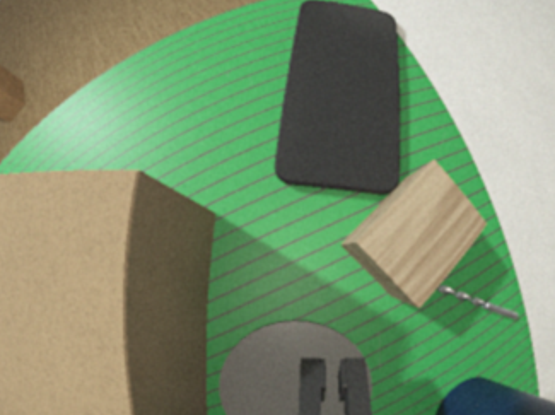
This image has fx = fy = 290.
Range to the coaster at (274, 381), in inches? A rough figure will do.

Somewhere near 6 inches.

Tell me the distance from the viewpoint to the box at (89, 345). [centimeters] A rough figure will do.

It's about 7 centimeters away.

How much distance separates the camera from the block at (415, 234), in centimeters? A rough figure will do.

Approximately 12 centimeters.

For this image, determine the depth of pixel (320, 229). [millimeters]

Estimated at 163 millimeters.

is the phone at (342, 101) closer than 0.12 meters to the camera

No

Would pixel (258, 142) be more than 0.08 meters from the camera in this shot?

Yes

